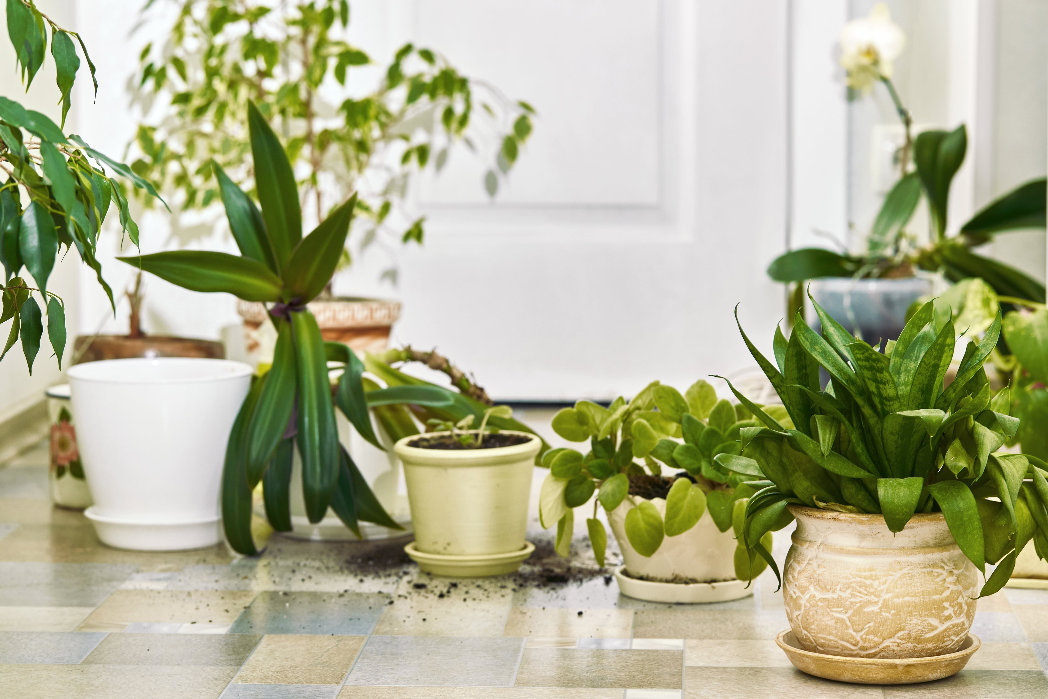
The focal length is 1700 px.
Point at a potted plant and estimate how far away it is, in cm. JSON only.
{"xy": [656, 500], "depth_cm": 146.2}
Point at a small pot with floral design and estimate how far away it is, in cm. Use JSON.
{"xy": [65, 453], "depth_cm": 176.6}
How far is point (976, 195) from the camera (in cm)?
221.4
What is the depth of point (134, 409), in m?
1.588
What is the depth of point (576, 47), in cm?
222.1
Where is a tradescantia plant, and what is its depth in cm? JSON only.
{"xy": [295, 357], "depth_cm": 159.6}
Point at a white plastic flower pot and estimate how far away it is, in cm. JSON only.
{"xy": [156, 446], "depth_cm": 159.7}
